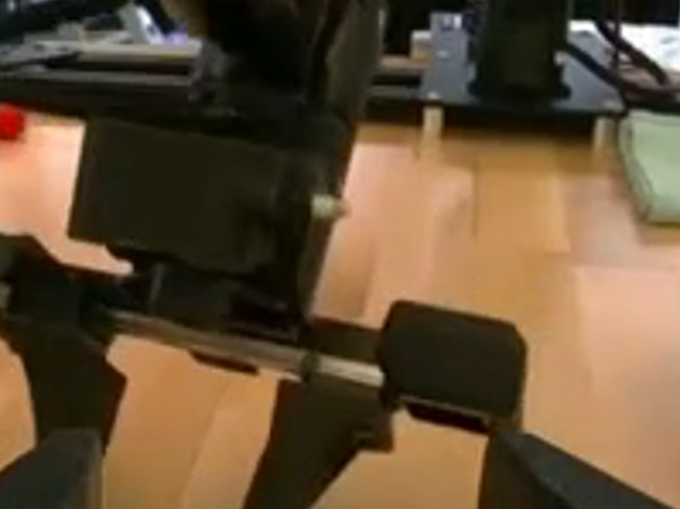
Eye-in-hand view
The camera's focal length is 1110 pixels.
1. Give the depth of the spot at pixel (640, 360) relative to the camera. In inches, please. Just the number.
20
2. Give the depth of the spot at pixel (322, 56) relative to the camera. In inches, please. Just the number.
13
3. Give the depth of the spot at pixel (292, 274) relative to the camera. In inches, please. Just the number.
12
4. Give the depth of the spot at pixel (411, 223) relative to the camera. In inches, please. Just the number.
25
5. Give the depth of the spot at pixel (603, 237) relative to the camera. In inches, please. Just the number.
25
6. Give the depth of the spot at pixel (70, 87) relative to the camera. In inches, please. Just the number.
32
